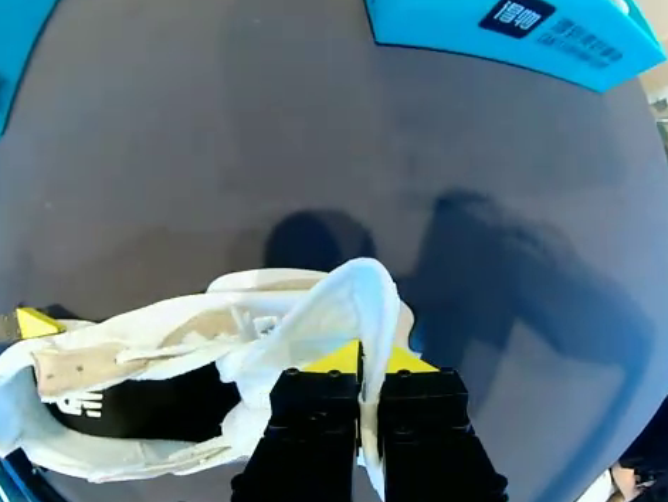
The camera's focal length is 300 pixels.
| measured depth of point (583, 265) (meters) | 0.231 |
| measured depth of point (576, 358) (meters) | 0.226 |
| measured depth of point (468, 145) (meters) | 0.213 |
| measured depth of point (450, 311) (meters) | 0.204 |
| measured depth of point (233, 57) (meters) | 0.186 |
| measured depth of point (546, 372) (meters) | 0.218 |
